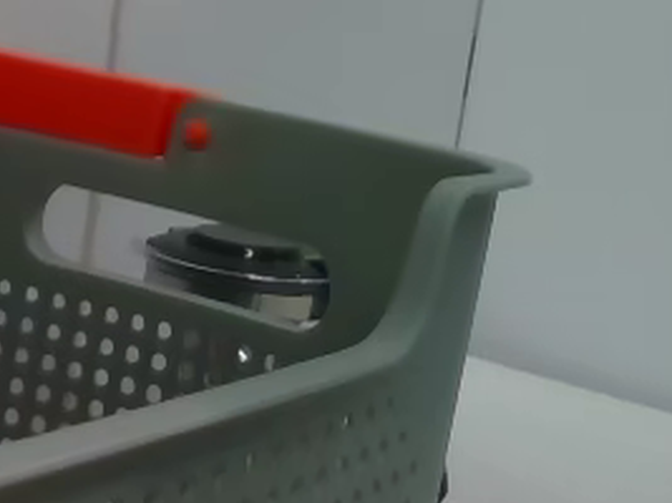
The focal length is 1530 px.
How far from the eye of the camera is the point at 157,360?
1.600 ft

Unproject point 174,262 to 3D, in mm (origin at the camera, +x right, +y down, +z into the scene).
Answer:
(-63, 4, 619)

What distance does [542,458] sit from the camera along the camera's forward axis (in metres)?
0.812

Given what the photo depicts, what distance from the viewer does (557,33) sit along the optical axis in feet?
3.204

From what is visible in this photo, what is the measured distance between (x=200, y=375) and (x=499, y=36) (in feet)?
1.870

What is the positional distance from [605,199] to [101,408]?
538mm

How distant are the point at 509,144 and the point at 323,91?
0.630ft

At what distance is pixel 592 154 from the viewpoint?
970 mm

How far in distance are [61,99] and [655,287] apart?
547mm

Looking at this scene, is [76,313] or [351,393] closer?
[351,393]

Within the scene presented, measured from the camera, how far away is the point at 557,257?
0.988 metres

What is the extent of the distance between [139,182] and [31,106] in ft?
0.151

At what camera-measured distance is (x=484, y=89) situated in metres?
1.008

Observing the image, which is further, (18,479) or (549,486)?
(549,486)

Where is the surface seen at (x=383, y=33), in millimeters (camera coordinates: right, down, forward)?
(28, -129, 902)

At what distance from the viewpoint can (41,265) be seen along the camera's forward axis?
1.651ft

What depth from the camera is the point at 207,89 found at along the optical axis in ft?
2.464

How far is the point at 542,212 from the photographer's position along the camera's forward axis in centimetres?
99.2

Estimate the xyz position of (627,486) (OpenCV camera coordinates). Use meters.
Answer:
(0.150, 0.122, 0.788)

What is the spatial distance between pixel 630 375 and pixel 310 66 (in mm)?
301

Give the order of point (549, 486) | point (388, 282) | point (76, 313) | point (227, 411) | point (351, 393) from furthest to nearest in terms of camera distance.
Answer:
point (549, 486) → point (76, 313) → point (388, 282) → point (351, 393) → point (227, 411)

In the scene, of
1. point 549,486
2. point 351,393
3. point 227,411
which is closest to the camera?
point 227,411

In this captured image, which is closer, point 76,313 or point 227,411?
point 227,411
